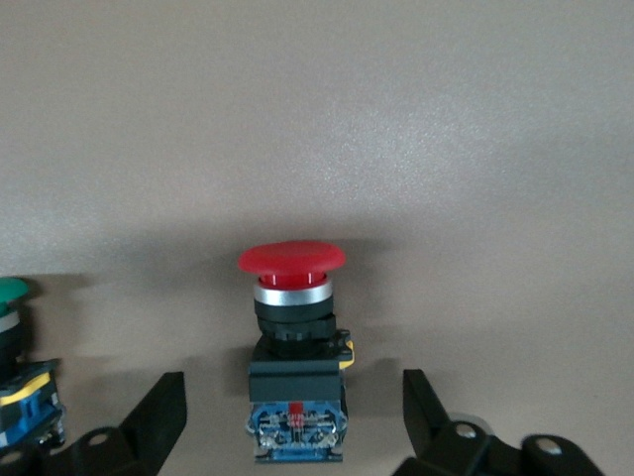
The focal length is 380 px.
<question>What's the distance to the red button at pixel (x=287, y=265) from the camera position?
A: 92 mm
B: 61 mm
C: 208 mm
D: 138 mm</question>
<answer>D: 138 mm</answer>
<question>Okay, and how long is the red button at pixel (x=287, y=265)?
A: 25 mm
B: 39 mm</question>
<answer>B: 39 mm</answer>
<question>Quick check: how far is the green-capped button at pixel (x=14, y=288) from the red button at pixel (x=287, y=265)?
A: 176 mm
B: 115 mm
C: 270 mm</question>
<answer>B: 115 mm</answer>
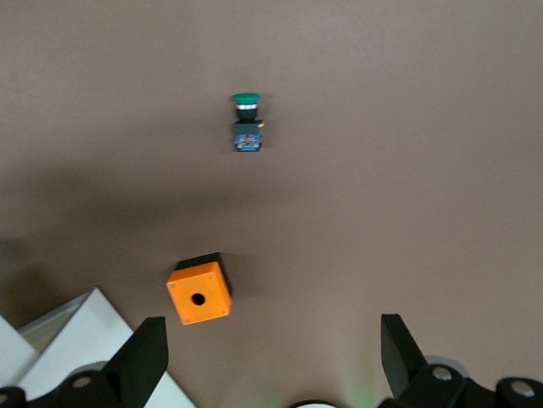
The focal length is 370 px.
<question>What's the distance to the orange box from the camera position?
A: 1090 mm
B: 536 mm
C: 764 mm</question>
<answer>B: 536 mm</answer>
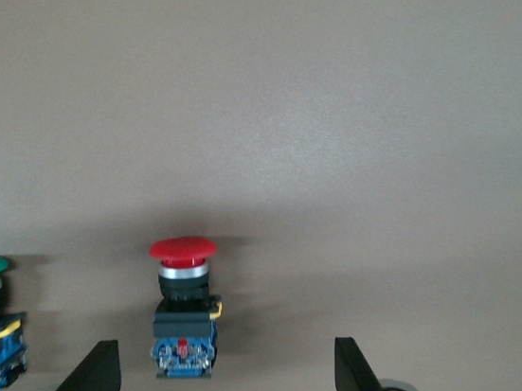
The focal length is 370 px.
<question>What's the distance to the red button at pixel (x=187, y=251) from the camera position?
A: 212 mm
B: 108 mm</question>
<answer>A: 212 mm</answer>
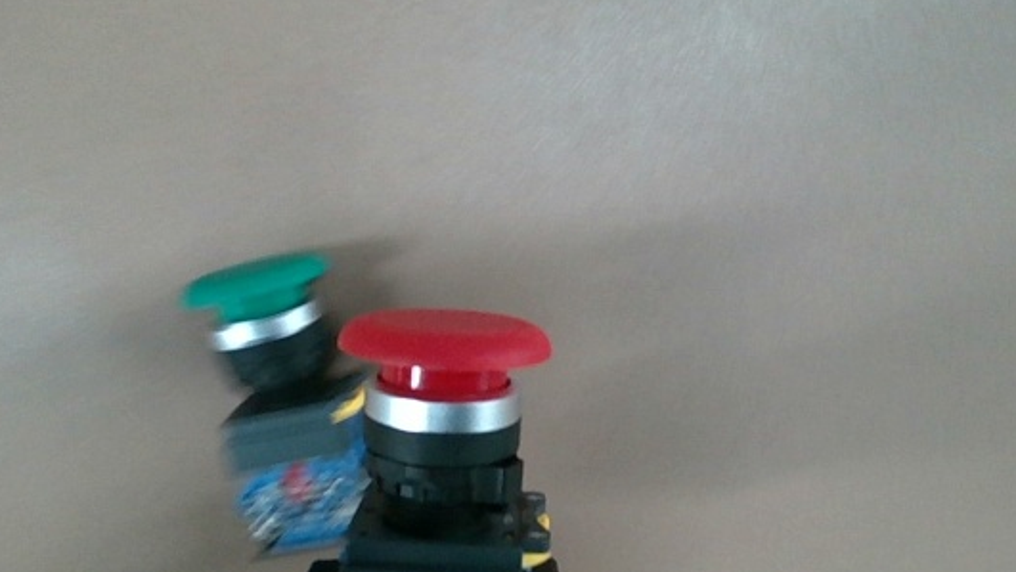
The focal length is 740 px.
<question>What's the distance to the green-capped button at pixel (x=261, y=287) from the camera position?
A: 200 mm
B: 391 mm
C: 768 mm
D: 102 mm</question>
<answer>A: 200 mm</answer>
